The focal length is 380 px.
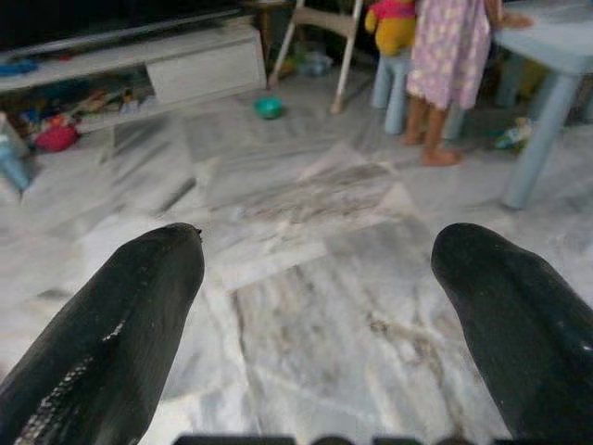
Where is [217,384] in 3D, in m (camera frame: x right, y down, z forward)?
(-0.184, 0.361, 0.844)

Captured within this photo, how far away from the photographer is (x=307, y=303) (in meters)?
0.983

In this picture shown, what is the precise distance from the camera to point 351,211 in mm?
1230

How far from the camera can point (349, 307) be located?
965mm

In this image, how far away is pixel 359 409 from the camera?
0.786 meters

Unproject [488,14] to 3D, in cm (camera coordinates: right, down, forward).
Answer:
(52.7, -58.2, 104.4)

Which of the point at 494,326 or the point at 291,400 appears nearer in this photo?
the point at 494,326

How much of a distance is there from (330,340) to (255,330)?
187 mm

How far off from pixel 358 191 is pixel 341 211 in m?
0.121

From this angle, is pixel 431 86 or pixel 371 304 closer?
pixel 371 304

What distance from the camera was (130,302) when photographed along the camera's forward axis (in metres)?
0.063

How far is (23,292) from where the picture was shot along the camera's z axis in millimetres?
1085

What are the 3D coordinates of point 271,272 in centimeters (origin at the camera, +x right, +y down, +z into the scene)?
(-7.8, 13.8, 106.7)

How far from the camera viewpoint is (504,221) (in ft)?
3.826

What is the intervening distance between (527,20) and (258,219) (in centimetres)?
100.3

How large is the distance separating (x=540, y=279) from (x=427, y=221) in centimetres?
116.3

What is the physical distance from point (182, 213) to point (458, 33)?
1009 mm

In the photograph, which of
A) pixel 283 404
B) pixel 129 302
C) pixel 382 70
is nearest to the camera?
pixel 129 302

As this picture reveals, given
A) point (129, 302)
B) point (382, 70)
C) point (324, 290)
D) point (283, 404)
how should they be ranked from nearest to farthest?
1. point (129, 302)
2. point (283, 404)
3. point (324, 290)
4. point (382, 70)

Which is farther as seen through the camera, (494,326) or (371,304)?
(371,304)

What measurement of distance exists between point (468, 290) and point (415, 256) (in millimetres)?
1035

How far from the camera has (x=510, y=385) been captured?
2.86 inches

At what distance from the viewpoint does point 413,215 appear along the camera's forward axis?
1202mm
